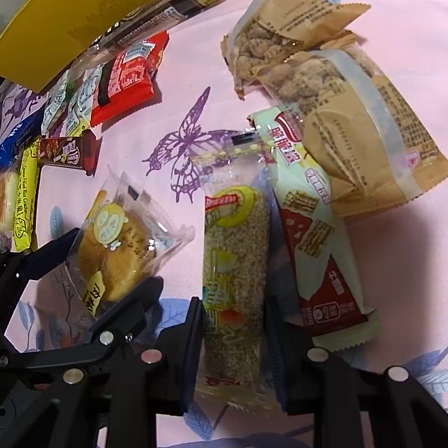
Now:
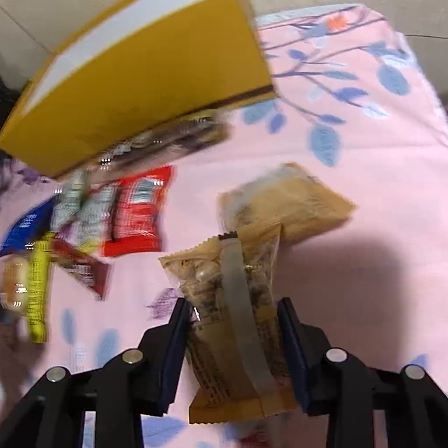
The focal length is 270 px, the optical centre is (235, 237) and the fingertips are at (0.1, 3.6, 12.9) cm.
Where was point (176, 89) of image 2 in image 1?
out of view
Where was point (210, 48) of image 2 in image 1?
out of view
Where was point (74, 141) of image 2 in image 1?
[62, 41]
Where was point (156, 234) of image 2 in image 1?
[151, 81]
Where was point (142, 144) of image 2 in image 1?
[134, 15]
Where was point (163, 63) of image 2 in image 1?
out of view
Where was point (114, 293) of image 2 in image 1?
[106, 162]
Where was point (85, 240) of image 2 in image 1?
[74, 123]
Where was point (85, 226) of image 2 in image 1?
[74, 109]
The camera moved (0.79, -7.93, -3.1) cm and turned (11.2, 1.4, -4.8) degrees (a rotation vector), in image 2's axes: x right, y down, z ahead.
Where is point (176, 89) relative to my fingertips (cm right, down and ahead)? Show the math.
In image 1: out of view, so can't triangulate
Estimated depth ≈ 21.1 cm
Right of the camera ≈ -5.3 cm
Down from the camera ≈ -13.2 cm
Offset = (right, down, depth) - fingertips = (-5.3, -13.2, 21.1) - (0.1, 3.6, 12.9) = (-5.4, -16.8, 8.2) cm
Would closing now pinch that exact spot? no
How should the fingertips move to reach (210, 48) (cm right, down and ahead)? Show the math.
In image 1: out of view, so can't triangulate
Estimated depth ≈ 17.3 cm
Right of the camera ≈ -2.0 cm
Down from the camera ≈ -14.9 cm
Offset = (right, down, depth) - fingertips = (-2.0, -14.9, 17.3) - (0.1, 3.6, 12.9) = (-2.1, -18.5, 4.4) cm
Would closing now pinch that exact spot? no
